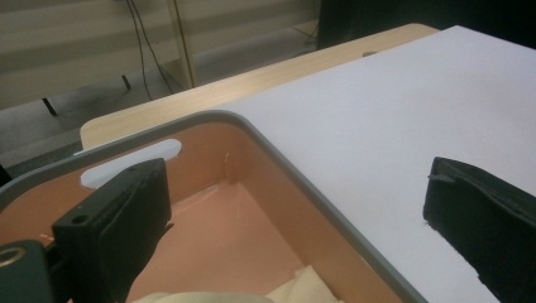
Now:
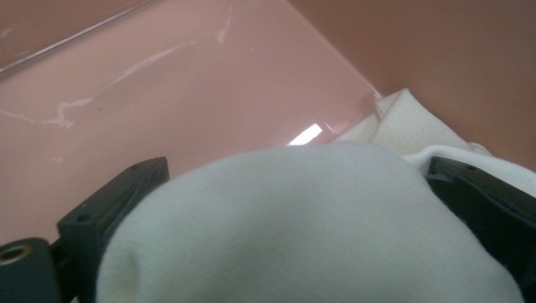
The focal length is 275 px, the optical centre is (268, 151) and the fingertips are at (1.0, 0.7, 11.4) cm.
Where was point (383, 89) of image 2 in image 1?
[305, 264]
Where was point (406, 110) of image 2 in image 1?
[308, 277]
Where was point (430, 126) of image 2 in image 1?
[319, 288]
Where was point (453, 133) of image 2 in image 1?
[330, 293]
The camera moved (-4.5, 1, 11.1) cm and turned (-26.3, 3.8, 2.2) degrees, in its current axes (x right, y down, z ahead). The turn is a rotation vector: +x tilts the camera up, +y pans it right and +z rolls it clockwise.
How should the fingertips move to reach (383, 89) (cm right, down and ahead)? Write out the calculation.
Match in image 1: (305, 264)
Lens distortion: small
Corrected for the turn = (305, 264) rotated by (26.3, -3.8, -2.2) degrees = (286, 131)
Parallax in x = 286 − 383 = -97 px
Pixels from centre = 286 − 268 = 18 px
Depth = (focal length × move right − pixels from centre × move ahead) ÷ parallax = (275 × (-4.5) − 18 × 11.1) ÷ (-97) = (-1237.5 − 199.8) ÷ (-97) = -1437.3 ÷ (-97) = 14.8 cm
Right of the camera = (x − centre x) × depth ÷ focal length = (383 − 268) × 14.8 ÷ 275 = 6.2 cm
Down from the camera = (y − centre y) × depth ÷ focal length = (89 − 151) × 14.8 ÷ 275 = -3.3 cm
Offset = (right, down, depth) − fingertips = (6.2, -3.3, 14.8) − (1.0, 0.7, 11.4) = (5.2, -4.0, 3.4) cm
Between the fingers? no
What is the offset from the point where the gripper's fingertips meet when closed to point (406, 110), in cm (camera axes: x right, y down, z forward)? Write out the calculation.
Match in image 1: (308, 277)
Lens distortion: small
Corrected for the turn = (308, 277) rotated by (26.3, -3.8, -2.2) degrees = (289, 141)
Parallax in x = 289 − 406 = -117 px
Pixels from centre = 289 − 268 = 21 px
Depth = (focal length × move right − pixels from centre × move ahead) ÷ parallax = (275 × (-4.5) − 21 × 11.1) ÷ (-117) = (-1237.5 − 233.1) ÷ (-117) = -1470.6 ÷ (-117) = 12.6 cm
Right of the camera = (x − centre x) × depth ÷ focal length = (406 − 268) × 12.6 ÷ 275 = 6.3 cm
Down from the camera = (y − centre y) × depth ÷ focal length = (110 − 151) × 12.6 ÷ 275 = -1.9 cm
Offset = (right, down, depth) − fingertips = (6.3, -1.9, 12.6) − (1.0, 0.7, 11.4) = (5.3, -2.6, 1.2) cm
Between the fingers? no
